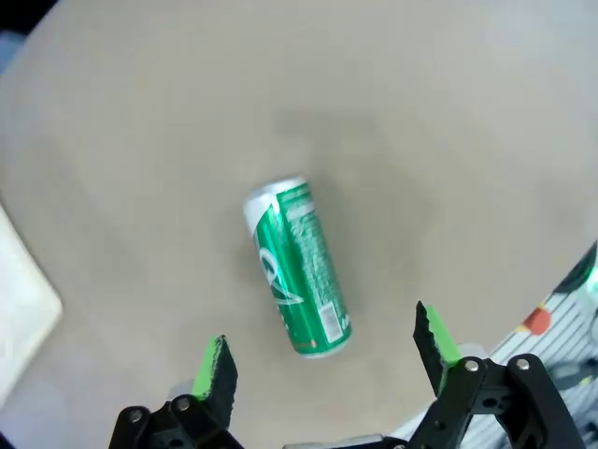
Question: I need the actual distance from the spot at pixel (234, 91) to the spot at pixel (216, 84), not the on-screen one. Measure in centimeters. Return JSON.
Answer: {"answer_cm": 1.4}

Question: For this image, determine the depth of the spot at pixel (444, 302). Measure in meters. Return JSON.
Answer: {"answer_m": 0.250}

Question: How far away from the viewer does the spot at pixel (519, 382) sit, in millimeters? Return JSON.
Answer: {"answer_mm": 80}

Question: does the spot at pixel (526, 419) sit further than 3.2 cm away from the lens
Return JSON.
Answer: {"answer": true}

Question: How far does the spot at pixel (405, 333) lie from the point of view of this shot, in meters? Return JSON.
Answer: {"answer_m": 0.254}

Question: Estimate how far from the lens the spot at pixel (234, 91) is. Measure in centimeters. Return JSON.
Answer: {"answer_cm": 22.8}

